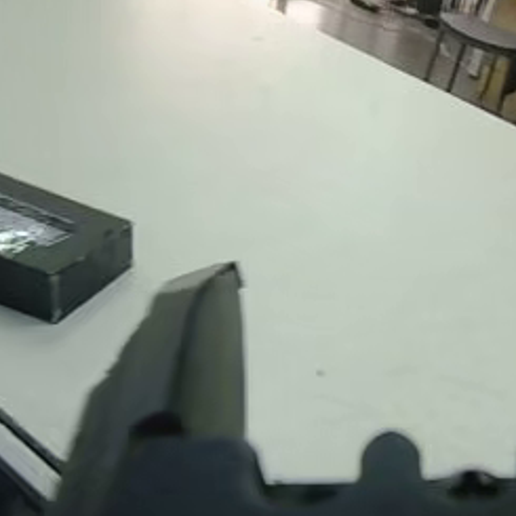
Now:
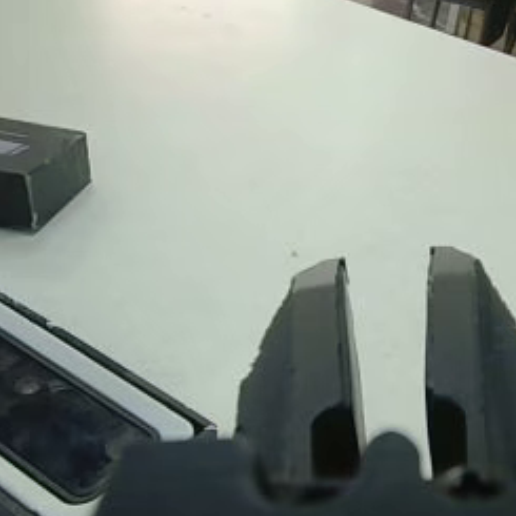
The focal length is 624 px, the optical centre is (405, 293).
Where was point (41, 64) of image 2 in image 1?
[75, 120]
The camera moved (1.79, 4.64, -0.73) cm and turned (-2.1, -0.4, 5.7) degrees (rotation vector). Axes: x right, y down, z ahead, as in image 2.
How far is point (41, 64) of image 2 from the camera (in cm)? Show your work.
In image 1: (75, 120)
Lens distortion: small
Corrected for the turn = (75, 120) rotated by (2.1, 0.4, -5.7) degrees = (61, 130)
Shift in y = 130 − 64 = 66 px
Pixels from centre = 130 − 293 = -163 px
Depth = (focal length × move down − pixels from centre × move ahead) ÷ shift = (624 × 4.64 − (-163) × (-0.73)) ÷ 66 = (2895.36 − 118.99) ÷ 66 = 2776.37 ÷ 66 = 42.1 cm
